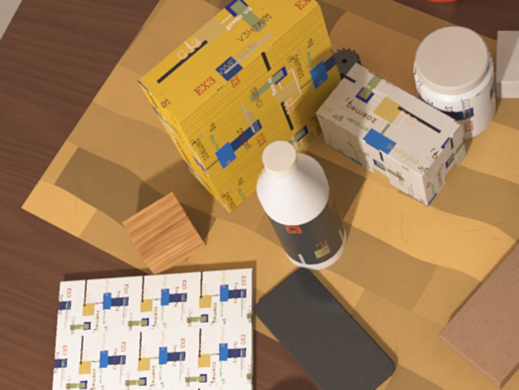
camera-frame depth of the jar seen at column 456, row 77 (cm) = 118
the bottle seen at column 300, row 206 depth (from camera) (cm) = 112
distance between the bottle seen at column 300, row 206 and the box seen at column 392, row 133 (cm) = 15
